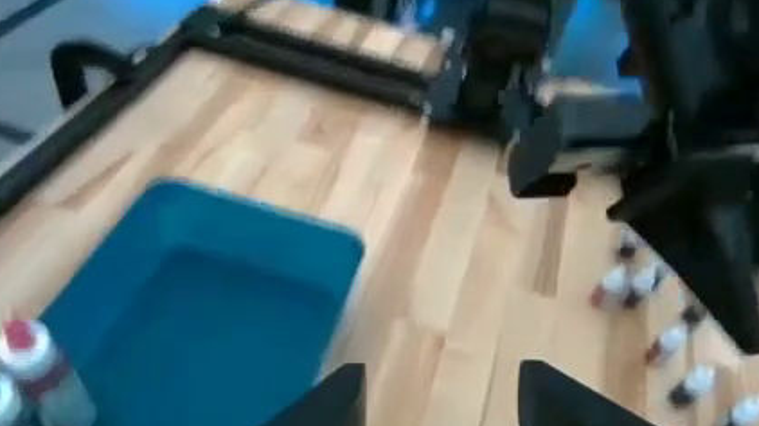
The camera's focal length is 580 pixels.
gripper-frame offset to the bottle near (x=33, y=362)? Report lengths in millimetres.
left by 218, down by 97, forward by 200

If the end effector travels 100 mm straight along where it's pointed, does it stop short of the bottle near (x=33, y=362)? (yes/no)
yes

